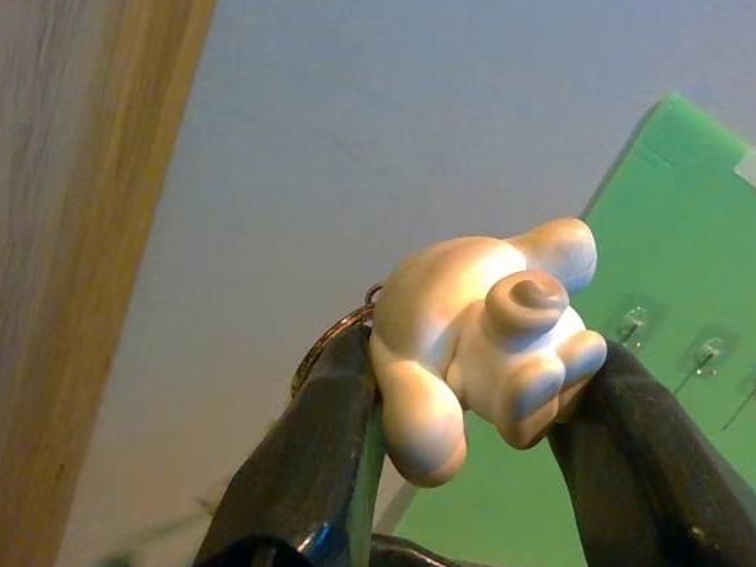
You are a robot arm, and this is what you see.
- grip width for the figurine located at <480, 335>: 3.4 centimeters
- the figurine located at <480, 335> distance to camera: 8.1 centimeters
